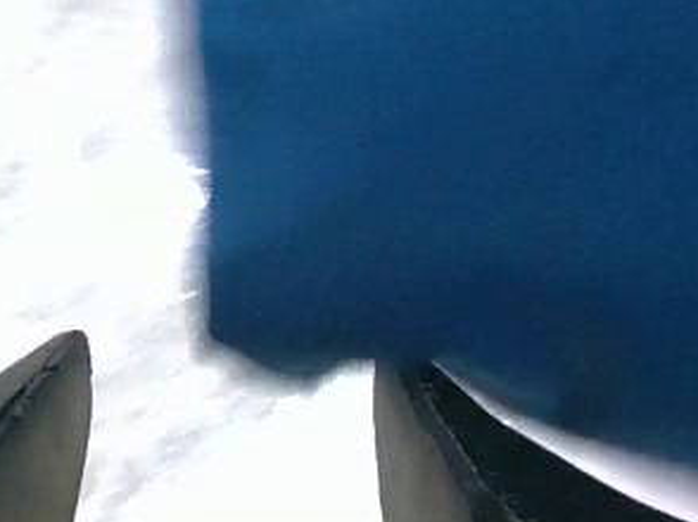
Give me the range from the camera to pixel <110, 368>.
24.6 cm
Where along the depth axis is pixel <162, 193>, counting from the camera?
22.6 cm
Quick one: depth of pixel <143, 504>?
25.6 cm
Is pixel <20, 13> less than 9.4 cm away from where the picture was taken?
no
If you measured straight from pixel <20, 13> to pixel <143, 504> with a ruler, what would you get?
13.5 cm
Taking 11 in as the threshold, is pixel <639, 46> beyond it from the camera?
no
